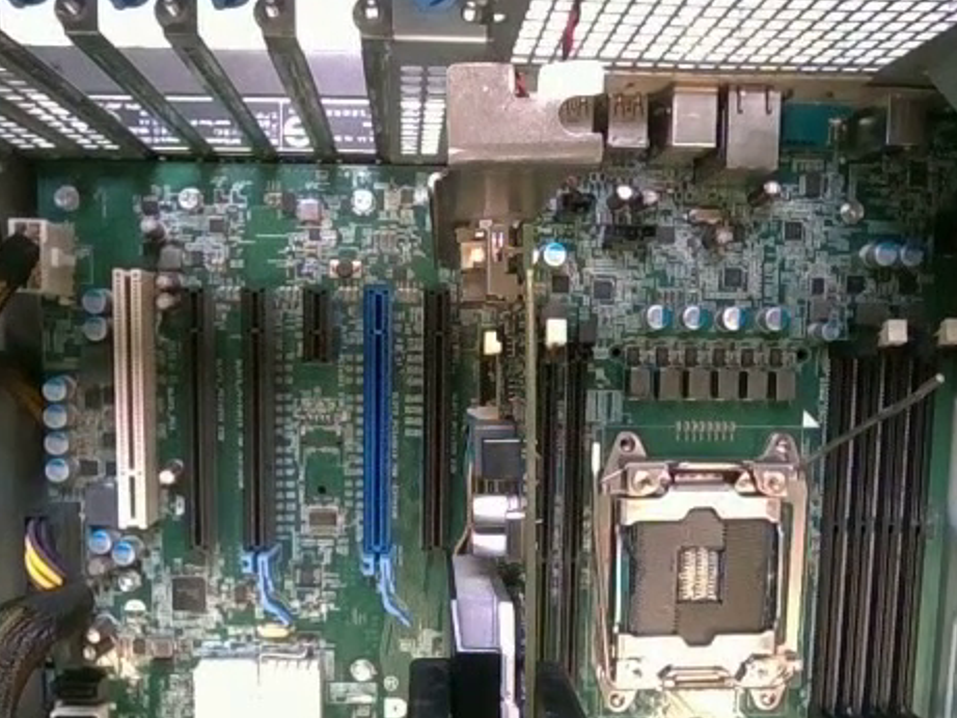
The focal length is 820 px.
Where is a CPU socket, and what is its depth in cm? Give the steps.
Position in the image: (700, 538)
Edge pixels: (700, 461), (700, 687)
Size in pixels = 687 - 461 = 226 px
True size: about 8.2 cm
Depth = focal length * true size / size in pixels = 820 * 8.2 / 226 = 29.8 cm
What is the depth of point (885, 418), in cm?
28.5
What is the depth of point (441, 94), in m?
0.203
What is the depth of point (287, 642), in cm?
29.2
